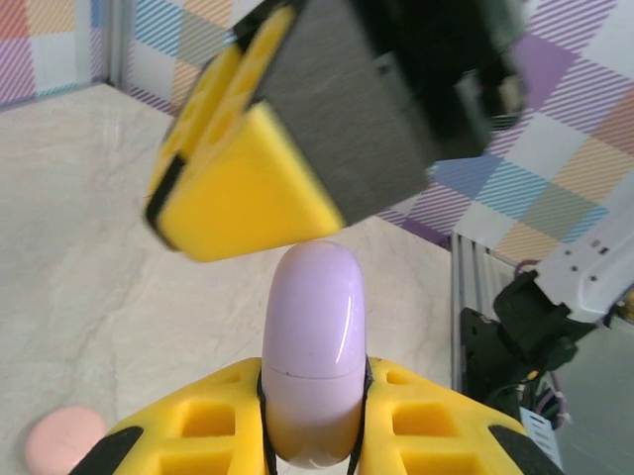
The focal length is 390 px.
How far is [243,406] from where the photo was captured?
68mm

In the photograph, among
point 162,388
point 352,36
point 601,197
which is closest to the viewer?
point 352,36

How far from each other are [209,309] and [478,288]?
1.442 feet

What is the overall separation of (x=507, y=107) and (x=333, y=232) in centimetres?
6.4

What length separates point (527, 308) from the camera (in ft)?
1.33

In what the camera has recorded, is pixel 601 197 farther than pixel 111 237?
Yes

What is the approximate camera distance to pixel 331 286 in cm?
7.3

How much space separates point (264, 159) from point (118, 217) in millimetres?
457

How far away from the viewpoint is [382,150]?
0.304 ft

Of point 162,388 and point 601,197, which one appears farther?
point 601,197

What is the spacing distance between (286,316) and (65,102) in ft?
2.35

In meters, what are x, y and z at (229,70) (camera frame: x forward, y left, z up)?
(0.115, 0.024, 0.050)

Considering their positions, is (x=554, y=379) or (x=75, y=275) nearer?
(x=75, y=275)

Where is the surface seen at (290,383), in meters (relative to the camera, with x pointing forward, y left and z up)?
(0.068, 0.004, -0.025)

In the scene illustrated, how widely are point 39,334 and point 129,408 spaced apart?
0.348 ft

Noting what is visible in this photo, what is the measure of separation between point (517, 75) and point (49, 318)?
402mm

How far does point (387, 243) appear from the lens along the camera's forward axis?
2.098 ft

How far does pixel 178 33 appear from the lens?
0.70 metres

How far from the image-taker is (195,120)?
11.0 centimetres

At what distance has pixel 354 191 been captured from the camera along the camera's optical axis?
90 millimetres

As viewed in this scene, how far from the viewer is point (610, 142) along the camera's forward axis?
599 millimetres

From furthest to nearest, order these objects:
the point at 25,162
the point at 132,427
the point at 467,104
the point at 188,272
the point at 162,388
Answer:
the point at 25,162 > the point at 188,272 > the point at 162,388 > the point at 467,104 > the point at 132,427

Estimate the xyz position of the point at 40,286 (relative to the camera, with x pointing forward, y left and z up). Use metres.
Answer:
(0.372, 0.262, -0.046)
